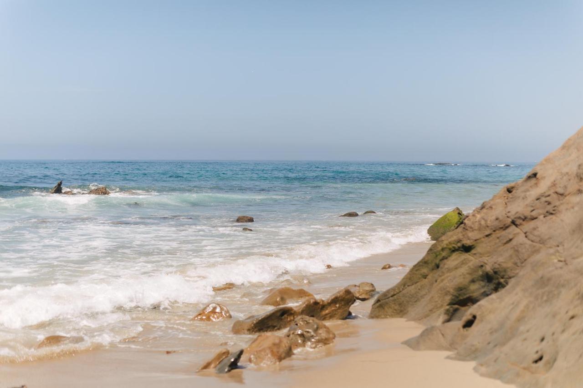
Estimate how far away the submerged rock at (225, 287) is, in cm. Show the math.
Edge pixels: (212, 289), (235, 285)
Real size ≈ 39.8 cm
Size in pixels = √((235 − 212)² + (289 − 285)²) = 23 px
Focal length ≈ 490 px
Distance from the camera = focal length × real size / size in pixels = 490 × 39.8 / 23 = 847.9 cm
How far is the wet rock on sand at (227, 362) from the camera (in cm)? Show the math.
Edge pixels: (215, 372), (243, 349)
Real size ≈ 32.3 cm
Size in pixels = √((243 − 215)² + (372 − 349)²) = 36 px
Distance from the camera = focal length × real size / size in pixels = 490 × 32.3 / 36 = 439.6 cm
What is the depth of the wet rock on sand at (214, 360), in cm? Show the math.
Edge pixels: (199, 372), (227, 349)
Real size ≈ 33.8 cm
Size in pixels = √((227 − 199)² + (372 − 349)²) = 36 px
Distance from the camera = focal length × real size / size in pixels = 490 × 33.8 / 36 = 460.1 cm
